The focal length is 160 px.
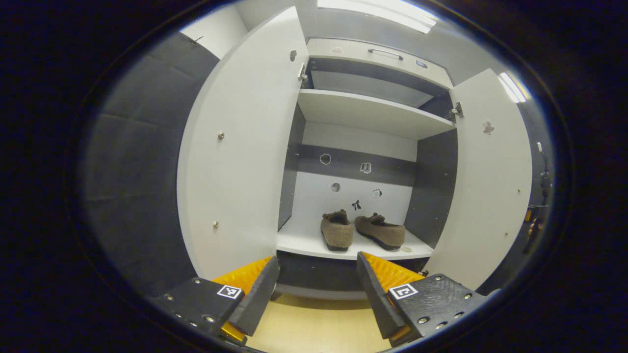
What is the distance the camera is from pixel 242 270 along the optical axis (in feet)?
0.31

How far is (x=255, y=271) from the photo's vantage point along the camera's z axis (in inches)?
3.85

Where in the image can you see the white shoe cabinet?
(375, 110)

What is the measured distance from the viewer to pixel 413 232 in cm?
42.8
